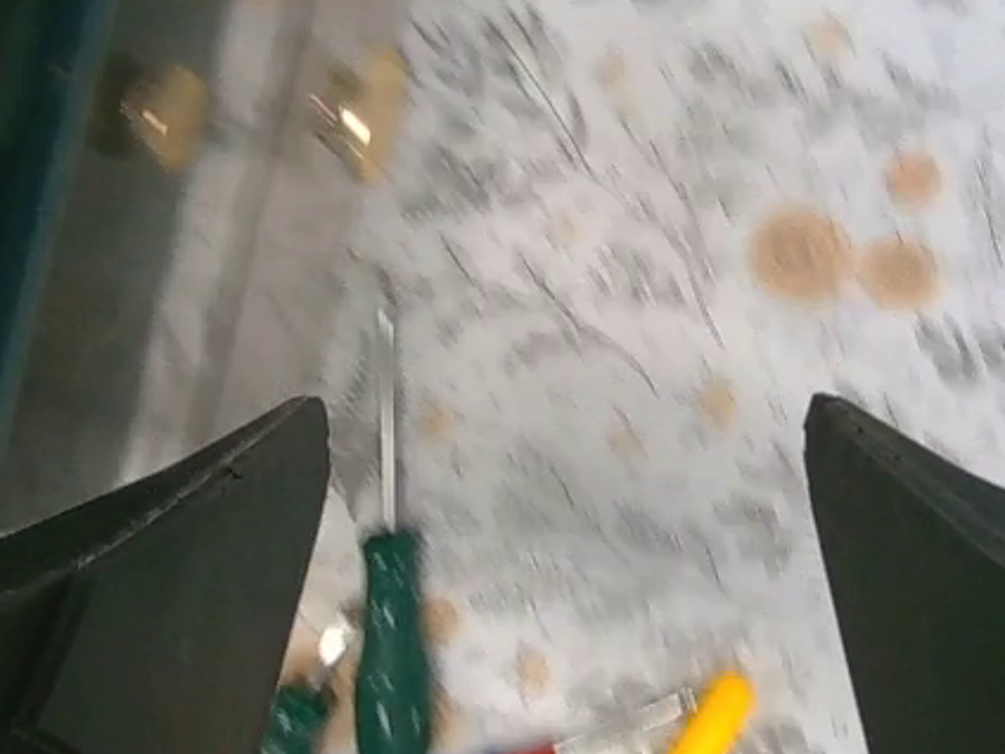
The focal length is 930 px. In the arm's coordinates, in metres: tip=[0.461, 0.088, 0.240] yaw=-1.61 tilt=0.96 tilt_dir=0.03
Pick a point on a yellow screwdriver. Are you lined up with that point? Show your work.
Yellow screwdriver: pixel (702, 748)
Going straight down, the gripper lands at: (626, 393)
Offset right in the picture ≈ 0.029 m
Offset up in the picture ≈ -0.134 m
Picture right, in the arm's axes = (cos(yaw), sin(yaw)) = (cos(-1.61), sin(-1.61)) = (-0.039, -0.999)
Picture up, in the arm's axes = (-sin(yaw), cos(yaw)) = (0.999, -0.039)
Move = offset right × picture right + offset up × picture up = 0.029 × (-0.039, -0.999) + (-0.134) × (0.999, -0.039) = (-0.135, -0.024) m
Target = tip + move = (0.461, 0.088) + (-0.135, -0.024) = (0.326, 0.064) m
Length of the move = √((-0.135)² + (-0.024)²) = 0.137 m
Lined up (within 0.02 m)? 0.137 ≥ 0.02, so no
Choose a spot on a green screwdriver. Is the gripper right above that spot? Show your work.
Green screwdriver: pixel (392, 695)
Going straight down, the gripper lands at: (626, 393)
Offset right in the picture ≈ -0.088 m
Offset up in the picture ≈ -0.115 m
Picture right, in the arm's axes = (cos(yaw), sin(yaw)) = (cos(-1.61), sin(-1.61)) = (-0.039, -0.999)
Picture up, in the arm's axes = (-sin(yaw), cos(yaw)) = (0.999, -0.039)
Move = offset right × picture right + offset up × picture up = -0.088 × (-0.039, -0.999) + (-0.115) × (0.999, -0.039) = (-0.111, 0.092) m
Target = tip + move = (0.461, 0.088) + (-0.111, 0.092) = (0.350, 0.180) m
Length of the move = √((-0.111)² + 0.092²) = 0.144 m
Lined up (within 0.02 m)? 0.144 ≥ 0.02, so no
